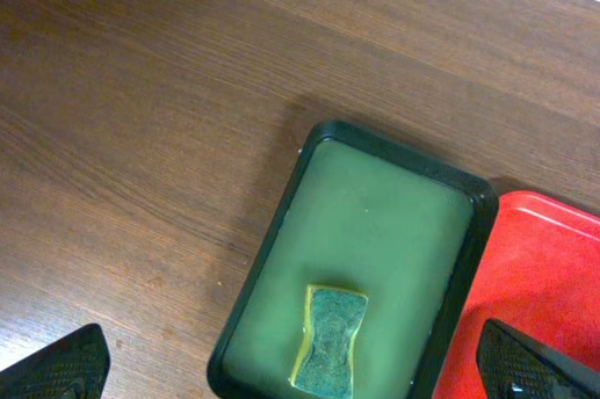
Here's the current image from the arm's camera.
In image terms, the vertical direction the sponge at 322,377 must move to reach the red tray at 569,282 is up.
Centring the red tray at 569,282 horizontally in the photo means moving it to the left.
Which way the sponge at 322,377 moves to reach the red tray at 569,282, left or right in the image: right.
